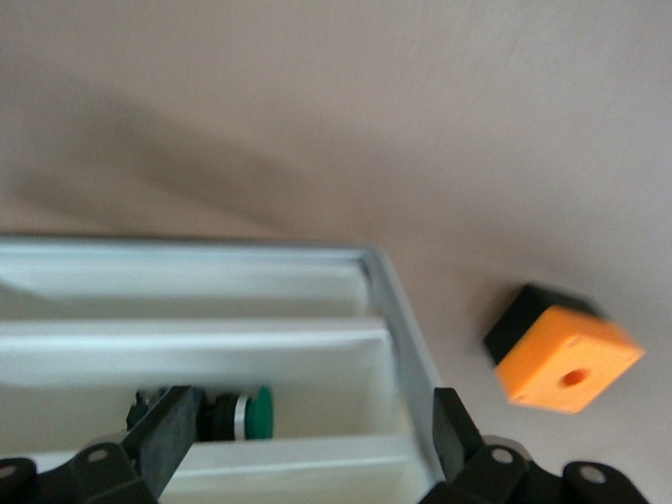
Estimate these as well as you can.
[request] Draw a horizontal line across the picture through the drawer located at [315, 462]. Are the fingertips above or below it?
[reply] Above
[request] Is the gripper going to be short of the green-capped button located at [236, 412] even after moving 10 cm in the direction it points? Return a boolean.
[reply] False
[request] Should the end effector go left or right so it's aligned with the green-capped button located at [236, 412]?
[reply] Left
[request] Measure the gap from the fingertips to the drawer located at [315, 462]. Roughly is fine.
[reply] 0.02 m
